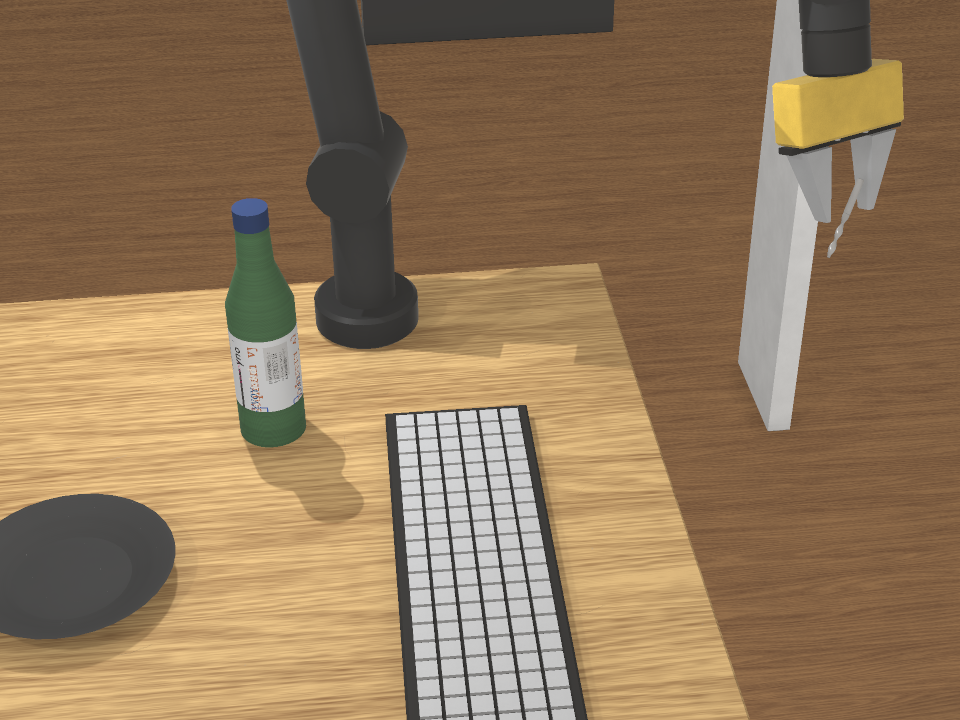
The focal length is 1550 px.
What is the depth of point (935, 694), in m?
2.36
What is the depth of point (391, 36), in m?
4.31
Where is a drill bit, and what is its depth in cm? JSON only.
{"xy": [845, 215], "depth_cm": 140.4}
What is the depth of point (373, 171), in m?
1.41
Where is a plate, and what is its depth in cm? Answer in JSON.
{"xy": [79, 564], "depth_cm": 126.7}
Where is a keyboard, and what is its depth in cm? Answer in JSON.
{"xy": [477, 570], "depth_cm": 124.3}
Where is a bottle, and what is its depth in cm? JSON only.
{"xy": [263, 335], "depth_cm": 132.6}
